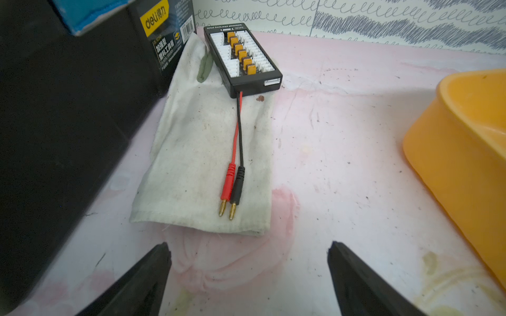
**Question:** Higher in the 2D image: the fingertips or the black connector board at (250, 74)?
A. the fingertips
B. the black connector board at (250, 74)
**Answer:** B. the black connector board at (250, 74)

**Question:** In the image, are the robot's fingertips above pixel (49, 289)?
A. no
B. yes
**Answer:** B. yes

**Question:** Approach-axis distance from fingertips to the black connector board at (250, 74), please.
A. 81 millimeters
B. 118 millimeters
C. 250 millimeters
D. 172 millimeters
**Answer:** D. 172 millimeters

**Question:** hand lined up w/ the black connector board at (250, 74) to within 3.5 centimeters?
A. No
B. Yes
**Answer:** A. No

